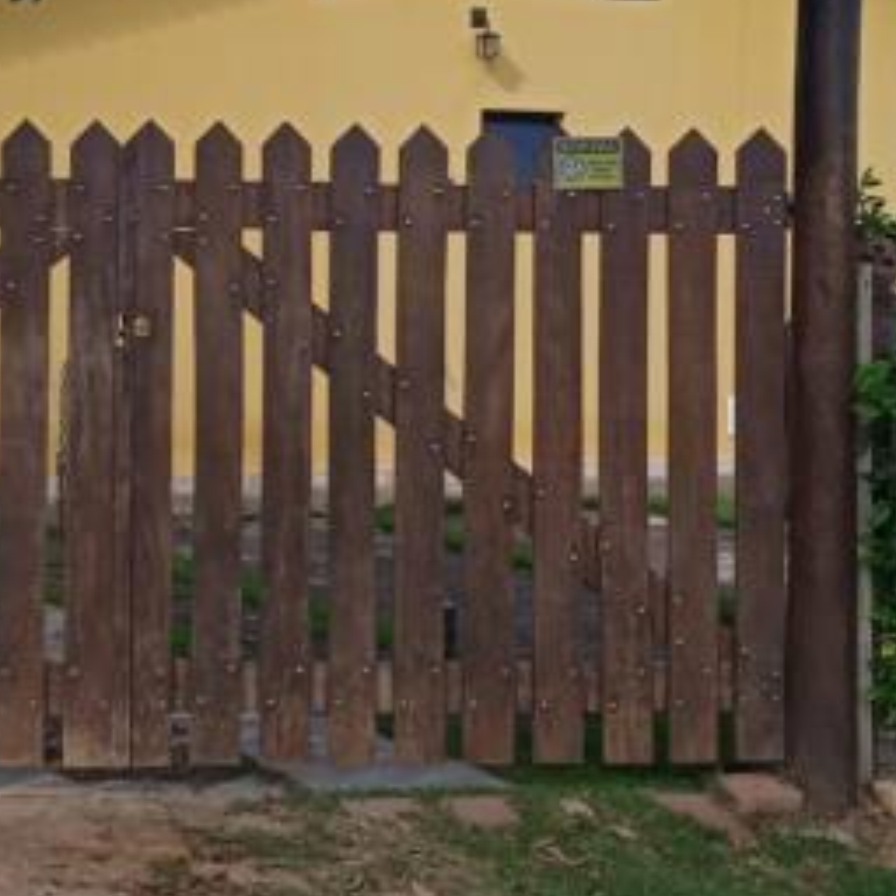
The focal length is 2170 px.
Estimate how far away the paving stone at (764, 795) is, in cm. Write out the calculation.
Opposite edges: (717, 800), (803, 798)
Physical span ~ 23.3 cm
Span in the image = sqrt((803 - 717)**2 + (800 - 798)**2) = 86 px
Depth = focal length * physical span / span in the image = 2170 * 23.3 / 86 = 587.9 cm
